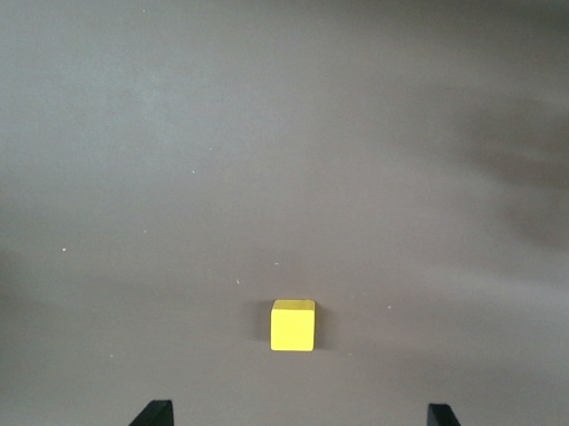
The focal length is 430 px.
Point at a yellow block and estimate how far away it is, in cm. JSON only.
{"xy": [291, 316], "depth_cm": 49.7}
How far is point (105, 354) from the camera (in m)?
0.556
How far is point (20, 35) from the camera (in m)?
0.497
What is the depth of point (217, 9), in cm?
49.3
